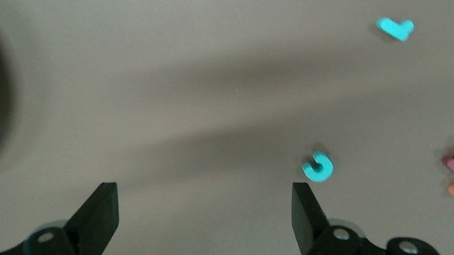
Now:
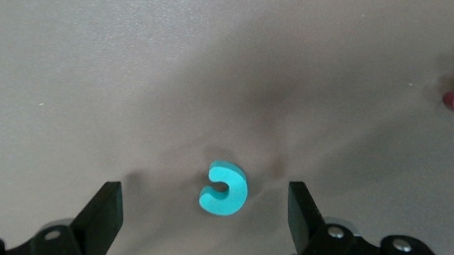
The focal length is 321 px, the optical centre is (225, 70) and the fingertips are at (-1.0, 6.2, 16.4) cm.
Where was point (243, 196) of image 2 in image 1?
[328, 174]
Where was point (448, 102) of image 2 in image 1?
[444, 160]
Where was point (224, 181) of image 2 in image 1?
[322, 163]
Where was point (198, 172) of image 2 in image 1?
[306, 154]
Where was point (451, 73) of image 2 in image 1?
[451, 147]
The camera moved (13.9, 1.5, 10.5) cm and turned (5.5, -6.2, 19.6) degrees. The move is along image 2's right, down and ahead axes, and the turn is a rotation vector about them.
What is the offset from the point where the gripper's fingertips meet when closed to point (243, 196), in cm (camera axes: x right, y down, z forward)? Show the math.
Same point in image 1: (328, 174)
Lens distortion: small
With the camera's turn undone = (328, 174) rotated by (-5.5, 6.2, -19.6) degrees = (409, 164)
Shift in x = 409 − 243 = 166 px
Pixels from centre = 409 − 225 = 184 px
Depth = (focal length × move right − pixels from centre × move ahead) / shift = (321 × 13.9 − 184 × 10.5) / 166 = (4461.9 − 1932) / 166 = 2529.9 / 166 = 15.2 cm
Right of the camera = (x − centre x) × depth / focal length = (243 − 225) × 15.2 / 321 = 0.9 cm
Down from the camera = (y − centre y) × depth / focal length = (196 − 70) × 15.2 / 321 = 6.0 cm
Offset = (right, down, depth) − fingertips = (0.9, 6.0, 15.2) − (-1.0, 6.2, 16.4) = (1.9, -0.2, -1.2) cm
If I closed now, would that point be between the fingertips? yes
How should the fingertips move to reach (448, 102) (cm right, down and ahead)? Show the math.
Same point in image 1: (444, 160)
Lens distortion: small
With the camera's turn undone = (444, 160) rotated by (-5.5, 6.2, -19.6) degrees = (530, 108)
Shift in x = 530 − 448 = 82 px
Pixels from centre = 530 − 225 = 305 px
Depth = (focal length × move right − pixels from centre × move ahead) / shift = (321 × 13.9 − 305 × 10.5) / 82 = (4461.9 − 3202.5) / 82 = 1259.4 / 82 = 15.4 cm
Right of the camera = (x − centre x) × depth / focal length = (448 − 225) × 15.4 / 321 = 10.7 cm
Down from the camera = (y − centre y) × depth / focal length = (102 − 70) × 15.4 / 321 = 1.5 cm
Offset = (right, down, depth) − fingertips = (10.7, 1.5, 15.4) − (-1.0, 6.2, 16.4) = (11.7, -4.7, -1.0) cm
If I closed now, would that point be between the fingertips? no
